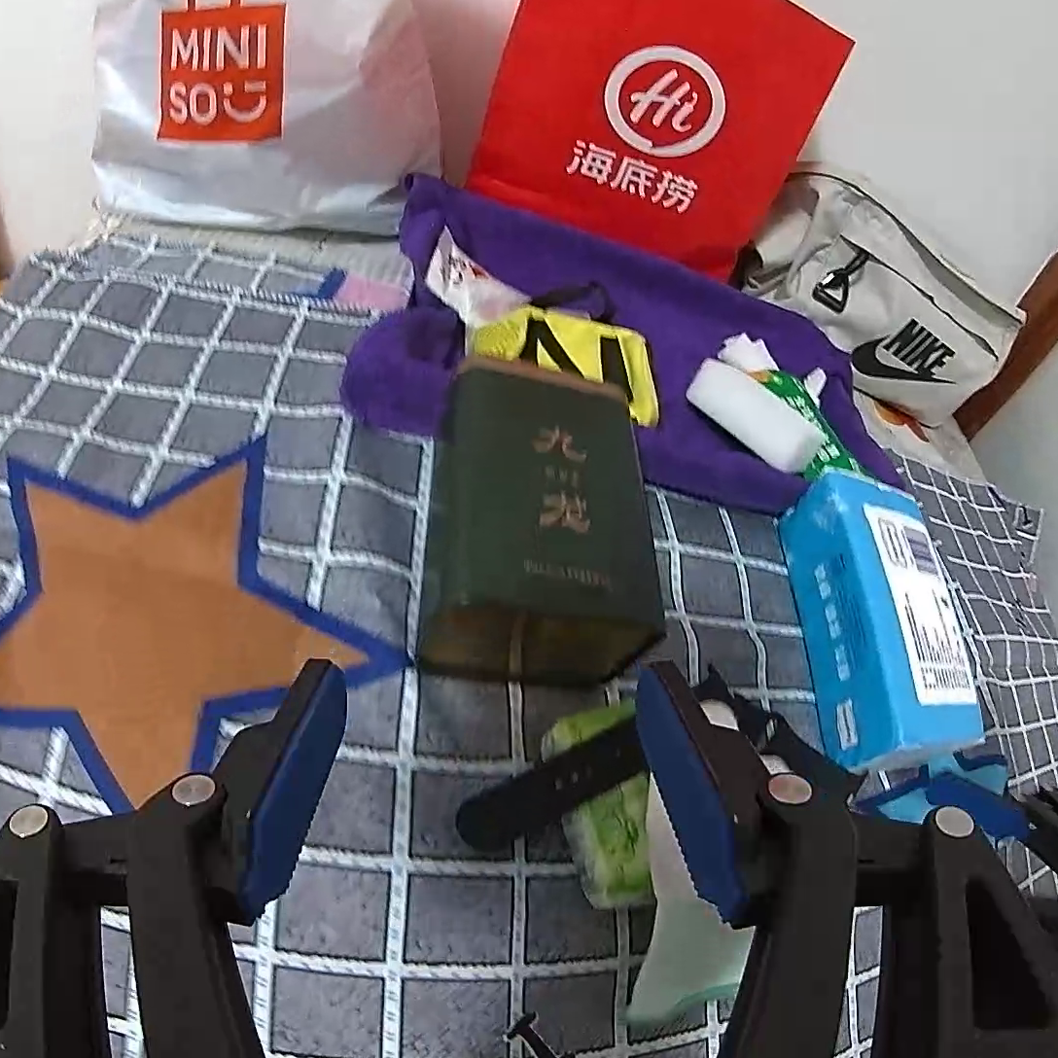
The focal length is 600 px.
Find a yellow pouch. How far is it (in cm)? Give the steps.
Pixel: (580, 356)
Opposite edges: (499, 320), (655, 386)
Size in the image = sqrt((655 - 499)**2 + (386 - 320)**2) = 169 px
Actual size ~ 9.3 cm
Depth = focal length * actual size / size in the image = 600 * 9.3 / 169 = 33.0 cm
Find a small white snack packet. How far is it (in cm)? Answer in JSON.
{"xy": [468, 278], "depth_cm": 34.3}
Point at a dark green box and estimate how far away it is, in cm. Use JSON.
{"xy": [541, 526], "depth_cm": 20.2}
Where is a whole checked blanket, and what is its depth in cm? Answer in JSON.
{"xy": [113, 390], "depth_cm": 25.3}
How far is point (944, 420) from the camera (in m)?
0.52
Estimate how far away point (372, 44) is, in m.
0.24
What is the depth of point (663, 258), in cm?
42.1
